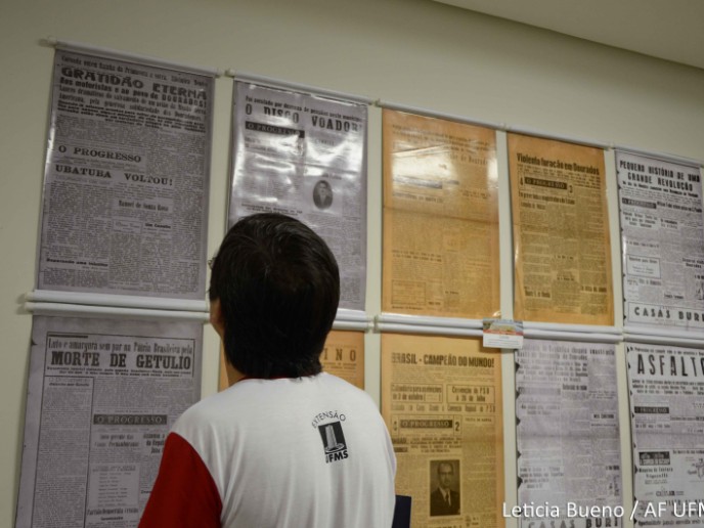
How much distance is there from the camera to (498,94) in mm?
2405

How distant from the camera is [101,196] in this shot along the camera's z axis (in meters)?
1.79

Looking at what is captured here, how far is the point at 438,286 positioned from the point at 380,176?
383 mm

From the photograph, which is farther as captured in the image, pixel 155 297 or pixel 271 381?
pixel 155 297

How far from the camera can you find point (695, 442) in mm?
2502

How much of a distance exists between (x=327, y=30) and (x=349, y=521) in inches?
63.7

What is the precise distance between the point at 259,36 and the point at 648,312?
163 cm

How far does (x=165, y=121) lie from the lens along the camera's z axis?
6.21 ft

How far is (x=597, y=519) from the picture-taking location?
2.28 meters

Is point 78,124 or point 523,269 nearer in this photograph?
point 78,124

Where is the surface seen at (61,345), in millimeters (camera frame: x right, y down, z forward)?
(-703, 197, 1696)

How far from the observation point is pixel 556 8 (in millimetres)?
2355

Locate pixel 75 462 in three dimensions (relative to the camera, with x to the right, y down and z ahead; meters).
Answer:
(-0.66, 0.47, 1.67)

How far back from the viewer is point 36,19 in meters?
1.79

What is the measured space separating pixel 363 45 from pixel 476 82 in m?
0.42

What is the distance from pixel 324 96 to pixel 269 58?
0.64ft

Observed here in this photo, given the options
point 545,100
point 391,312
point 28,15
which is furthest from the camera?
point 545,100

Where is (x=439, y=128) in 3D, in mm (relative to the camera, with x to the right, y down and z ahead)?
(282, -437, 2276)

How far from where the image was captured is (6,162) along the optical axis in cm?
171

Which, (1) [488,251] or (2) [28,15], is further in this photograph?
(1) [488,251]

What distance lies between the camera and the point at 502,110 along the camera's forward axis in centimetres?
241

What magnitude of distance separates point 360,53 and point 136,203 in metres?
0.86

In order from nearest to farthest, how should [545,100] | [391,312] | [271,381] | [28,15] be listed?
1. [271,381]
2. [28,15]
3. [391,312]
4. [545,100]
